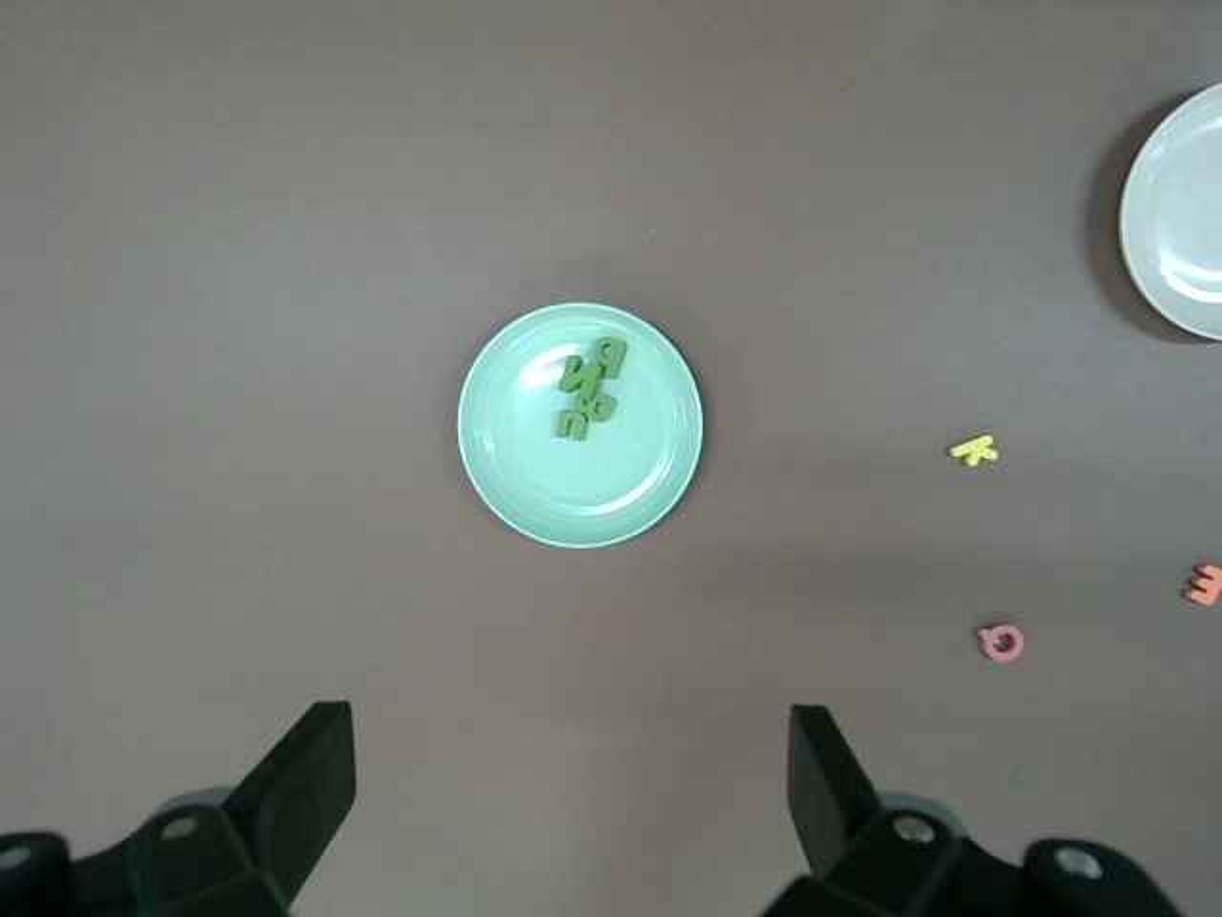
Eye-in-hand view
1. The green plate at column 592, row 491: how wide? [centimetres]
19.8 cm
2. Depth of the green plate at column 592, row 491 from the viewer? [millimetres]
631 mm
